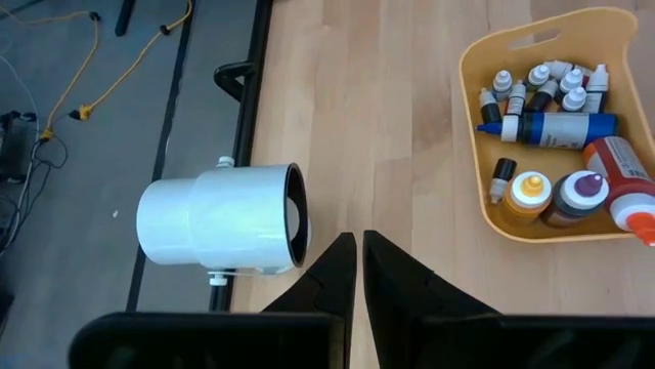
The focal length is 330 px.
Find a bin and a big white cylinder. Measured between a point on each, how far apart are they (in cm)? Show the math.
Bin: at (597, 30), depth ≈ 30.2 cm
Big white cylinder: at (219, 220), depth ≈ 30.0 cm
Difference across the image ≈ 38.8 cm
Depth difference = 30.2 − 30.0 = 0.2 cm
Distance = √(difference across the image² + depth difference²) = √(38.8² + 0.2²) = 38.8 cm
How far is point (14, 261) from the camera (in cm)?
203.7
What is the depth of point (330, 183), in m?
0.437
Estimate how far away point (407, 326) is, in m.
0.063
